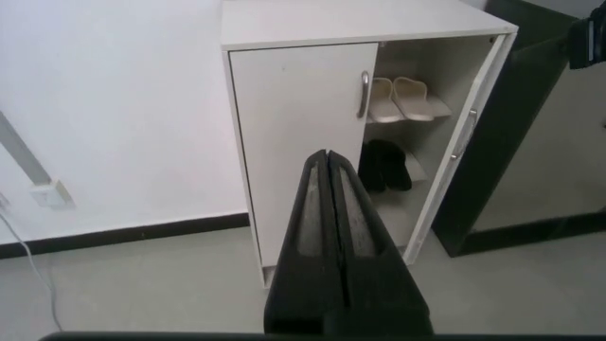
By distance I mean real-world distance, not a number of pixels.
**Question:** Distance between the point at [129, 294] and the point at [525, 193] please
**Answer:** About 131.4 cm.

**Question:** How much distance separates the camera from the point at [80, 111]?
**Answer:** About 80.6 cm.

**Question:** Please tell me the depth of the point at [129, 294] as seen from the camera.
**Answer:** About 102.6 cm.

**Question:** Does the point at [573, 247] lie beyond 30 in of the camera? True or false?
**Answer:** True.

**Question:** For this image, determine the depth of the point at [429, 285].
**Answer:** About 105.9 cm.

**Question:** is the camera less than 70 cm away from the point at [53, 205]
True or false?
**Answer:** False.

